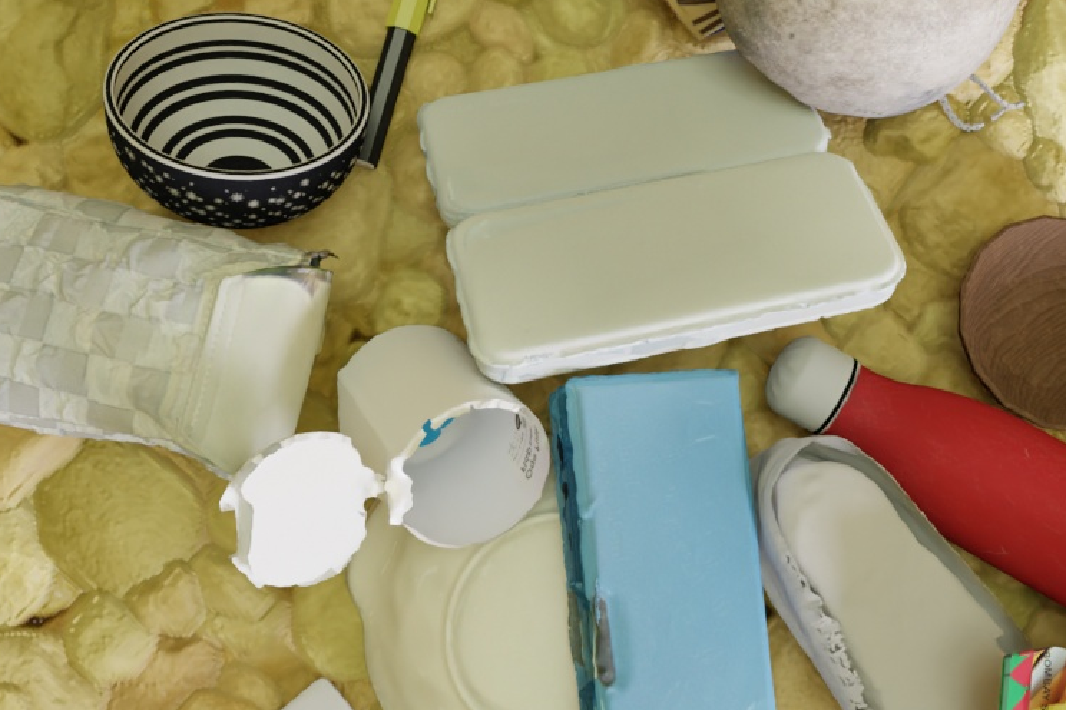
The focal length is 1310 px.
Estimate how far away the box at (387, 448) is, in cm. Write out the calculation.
Opposite edges: (252, 583), (474, 362)
Actual size ≈ 14.2 cm
Apparent size = √((474 - 252)² + (583 - 362)²) = 313 px
Depth = focal length × actual size / apparent size = 1310 × 14.2 / 313 = 59.4 cm
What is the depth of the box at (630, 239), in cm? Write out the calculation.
Opposite edges: (445, 254), (858, 171)
Actual size ≈ 20.6 cm
Apparent size = √((858 - 445)² + (254 - 171)²) = 421 px
Depth = focal length × actual size / apparent size = 1310 × 20.6 / 421 = 64.1 cm
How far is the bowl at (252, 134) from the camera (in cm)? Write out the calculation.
Opposite edges: (104, 116), (367, 116)
Actual size ≈ 12.9 cm
Apparent size = 367 - 104 = 263 px
Depth = focal length × actual size / apparent size = 1310 × 12.9 / 263 = 64.3 cm
